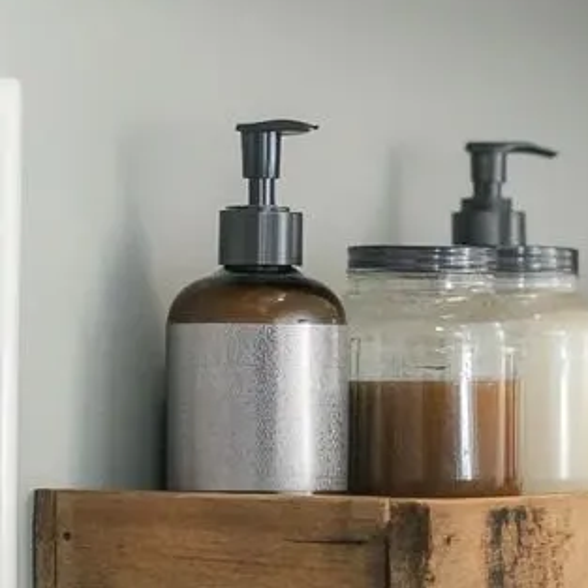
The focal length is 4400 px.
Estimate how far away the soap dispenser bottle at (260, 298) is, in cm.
212.2
